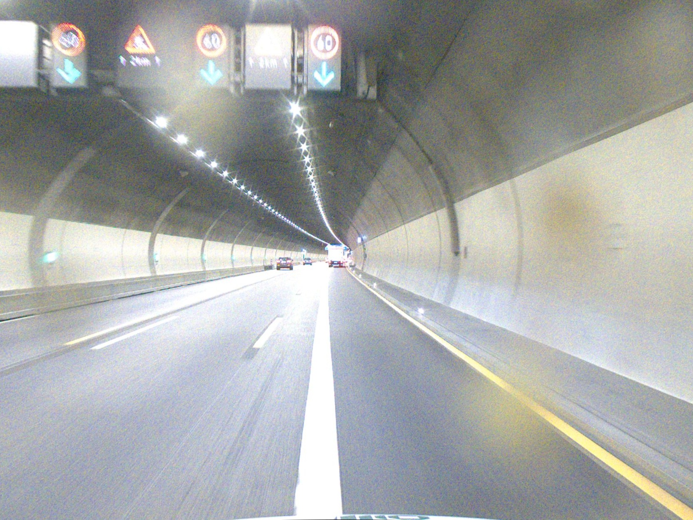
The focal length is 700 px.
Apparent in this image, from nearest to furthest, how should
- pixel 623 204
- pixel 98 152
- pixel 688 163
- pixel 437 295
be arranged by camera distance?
pixel 688 163
pixel 623 204
pixel 437 295
pixel 98 152

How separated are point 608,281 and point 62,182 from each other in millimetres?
26587

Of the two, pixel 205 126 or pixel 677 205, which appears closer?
pixel 677 205

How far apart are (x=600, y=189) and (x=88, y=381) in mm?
7491

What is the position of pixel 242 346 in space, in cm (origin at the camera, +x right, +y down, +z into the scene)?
(-181, 142, 1215)

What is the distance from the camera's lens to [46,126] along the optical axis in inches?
1002

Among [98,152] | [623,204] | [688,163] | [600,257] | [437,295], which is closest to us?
[688,163]

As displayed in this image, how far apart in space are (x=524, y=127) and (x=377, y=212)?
3256cm

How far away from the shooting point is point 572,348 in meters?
10.6

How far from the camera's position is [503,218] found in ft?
52.0

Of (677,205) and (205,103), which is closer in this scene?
(677,205)

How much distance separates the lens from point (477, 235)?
18.5 metres

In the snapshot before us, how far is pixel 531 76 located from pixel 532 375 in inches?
188

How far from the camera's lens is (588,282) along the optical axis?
1068 centimetres

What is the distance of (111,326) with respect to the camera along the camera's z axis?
1534cm

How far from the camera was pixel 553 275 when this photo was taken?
1234cm

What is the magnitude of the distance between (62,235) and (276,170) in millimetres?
24943

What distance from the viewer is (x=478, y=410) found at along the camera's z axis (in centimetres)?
730

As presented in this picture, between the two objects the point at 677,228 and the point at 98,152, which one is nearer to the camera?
the point at 677,228

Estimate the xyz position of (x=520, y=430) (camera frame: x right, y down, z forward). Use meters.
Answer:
(1.58, 1.48, 6.37)

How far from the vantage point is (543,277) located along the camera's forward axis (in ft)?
42.5

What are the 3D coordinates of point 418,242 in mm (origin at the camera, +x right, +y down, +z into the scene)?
(3116, -747, 30423)

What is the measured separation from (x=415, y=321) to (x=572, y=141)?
24.2 feet
